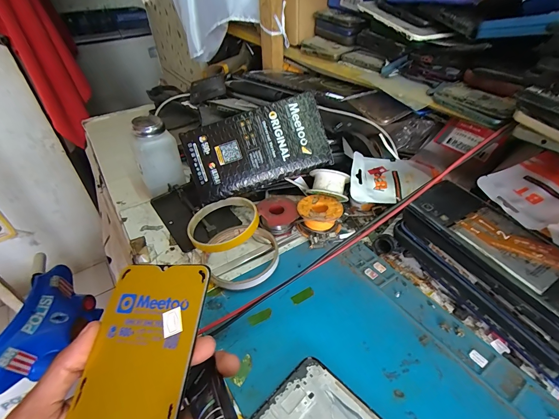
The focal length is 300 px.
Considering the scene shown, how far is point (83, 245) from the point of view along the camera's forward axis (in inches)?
54.81

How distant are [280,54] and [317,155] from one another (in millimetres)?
221

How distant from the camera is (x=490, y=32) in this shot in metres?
0.27

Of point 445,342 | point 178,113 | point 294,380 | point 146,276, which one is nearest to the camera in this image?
point 146,276

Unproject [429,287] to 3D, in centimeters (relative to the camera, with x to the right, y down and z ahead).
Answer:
(15.3, 8.0, 30.2)

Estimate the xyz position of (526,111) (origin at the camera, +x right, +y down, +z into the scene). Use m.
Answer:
(0.184, -0.073, 0.223)

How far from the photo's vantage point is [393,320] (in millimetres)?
273

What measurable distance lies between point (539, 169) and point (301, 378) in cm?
32.8

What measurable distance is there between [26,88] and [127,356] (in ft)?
4.51

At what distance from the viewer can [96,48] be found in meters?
1.75

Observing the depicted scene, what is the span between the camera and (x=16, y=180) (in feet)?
3.88

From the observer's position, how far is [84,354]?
178 millimetres

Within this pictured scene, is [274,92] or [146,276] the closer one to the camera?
[146,276]

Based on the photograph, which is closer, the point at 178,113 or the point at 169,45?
the point at 178,113

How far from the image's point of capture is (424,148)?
0.41m

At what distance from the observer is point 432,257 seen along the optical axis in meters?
0.29

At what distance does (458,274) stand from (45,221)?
5.165 ft

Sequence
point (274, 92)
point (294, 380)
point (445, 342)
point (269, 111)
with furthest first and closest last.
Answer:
point (274, 92) → point (269, 111) → point (445, 342) → point (294, 380)

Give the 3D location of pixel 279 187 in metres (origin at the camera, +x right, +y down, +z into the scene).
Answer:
(0.000, -0.029, 0.400)

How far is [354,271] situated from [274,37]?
0.37 m

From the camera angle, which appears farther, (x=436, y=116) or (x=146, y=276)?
(x=436, y=116)

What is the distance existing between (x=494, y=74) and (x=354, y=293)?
244 mm

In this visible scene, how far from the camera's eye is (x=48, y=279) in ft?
2.66
